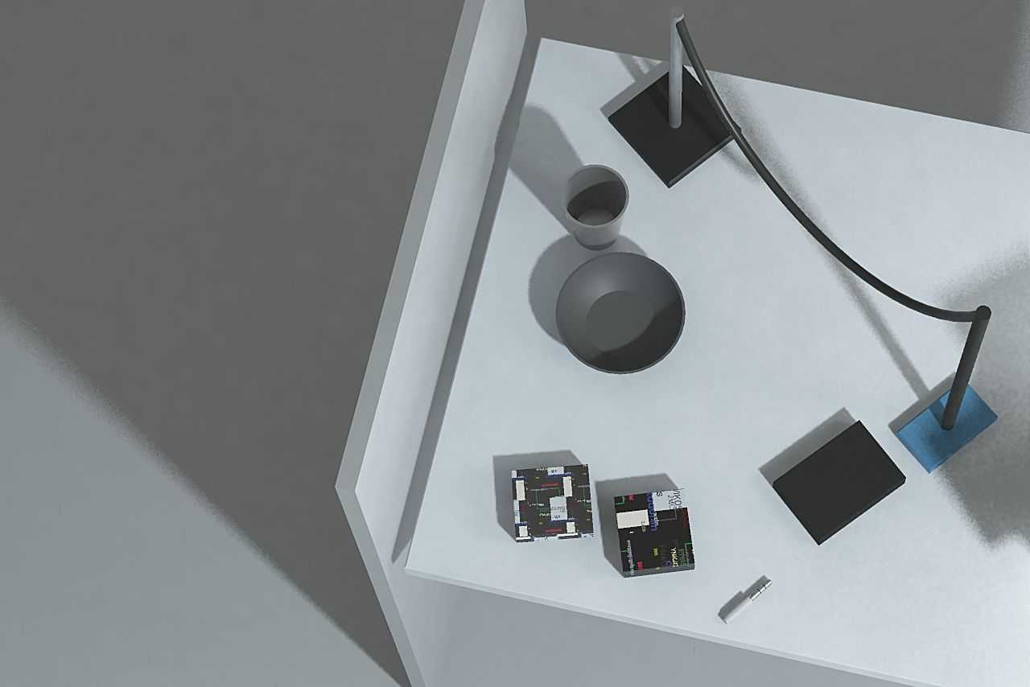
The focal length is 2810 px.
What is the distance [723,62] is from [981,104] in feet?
1.193

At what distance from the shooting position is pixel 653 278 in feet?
10.114

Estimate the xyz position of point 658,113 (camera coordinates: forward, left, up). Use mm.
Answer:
(3155, -161, 258)

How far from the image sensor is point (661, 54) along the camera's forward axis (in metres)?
3.957

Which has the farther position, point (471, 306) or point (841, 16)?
point (841, 16)

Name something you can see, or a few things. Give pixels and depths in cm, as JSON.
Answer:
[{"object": "bowl", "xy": [620, 313], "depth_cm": 309.1}]

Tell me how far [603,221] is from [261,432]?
0.846 metres

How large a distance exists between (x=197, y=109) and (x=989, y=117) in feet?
3.630

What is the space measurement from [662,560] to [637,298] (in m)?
0.305

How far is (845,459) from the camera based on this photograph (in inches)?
118.26

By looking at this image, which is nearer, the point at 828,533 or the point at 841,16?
the point at 828,533

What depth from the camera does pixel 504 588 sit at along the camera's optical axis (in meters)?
3.000

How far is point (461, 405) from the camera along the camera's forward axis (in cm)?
306.9

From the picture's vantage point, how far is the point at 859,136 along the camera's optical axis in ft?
10.336

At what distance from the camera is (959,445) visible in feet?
9.883

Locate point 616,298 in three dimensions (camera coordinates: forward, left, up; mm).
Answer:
(3096, -112, 49)

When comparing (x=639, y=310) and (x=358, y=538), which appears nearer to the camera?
(x=358, y=538)

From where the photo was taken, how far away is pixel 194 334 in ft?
12.640
